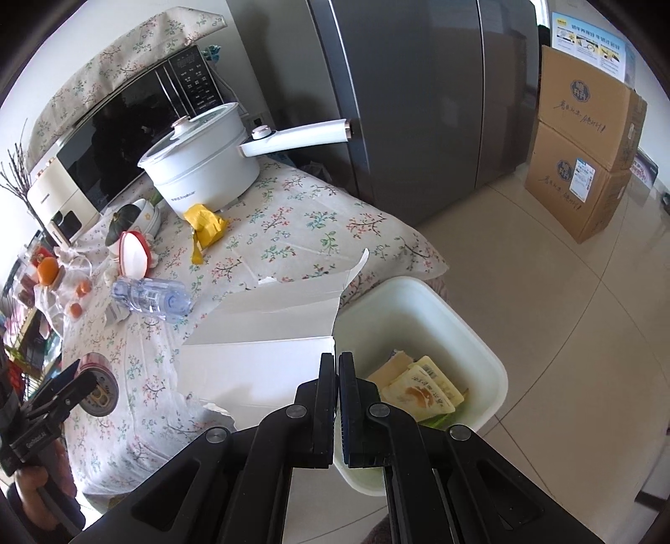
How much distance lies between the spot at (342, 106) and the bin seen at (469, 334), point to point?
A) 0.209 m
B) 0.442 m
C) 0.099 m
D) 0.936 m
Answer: B
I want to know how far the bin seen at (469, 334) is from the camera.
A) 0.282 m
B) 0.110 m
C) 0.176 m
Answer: A
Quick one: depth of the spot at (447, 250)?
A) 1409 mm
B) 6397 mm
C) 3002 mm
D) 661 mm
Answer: D
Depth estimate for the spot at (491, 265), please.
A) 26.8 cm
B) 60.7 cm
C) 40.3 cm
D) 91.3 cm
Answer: B
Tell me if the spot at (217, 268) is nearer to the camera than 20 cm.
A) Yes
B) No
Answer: B
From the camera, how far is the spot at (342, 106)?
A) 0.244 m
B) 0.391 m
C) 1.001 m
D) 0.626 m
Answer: B
